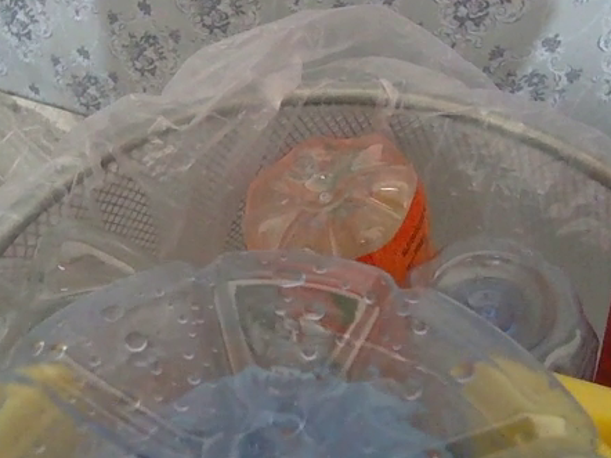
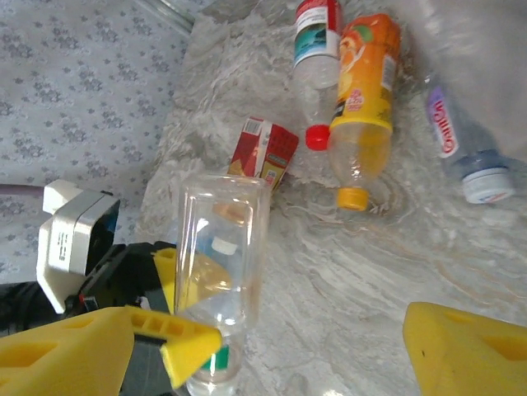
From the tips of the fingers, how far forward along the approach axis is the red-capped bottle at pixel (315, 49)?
14 inches

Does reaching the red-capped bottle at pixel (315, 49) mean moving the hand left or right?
Right

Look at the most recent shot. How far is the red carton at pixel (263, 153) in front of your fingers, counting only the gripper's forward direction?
12 inches

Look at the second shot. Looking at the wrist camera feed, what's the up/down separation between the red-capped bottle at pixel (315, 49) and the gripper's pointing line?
Up by 3 inches

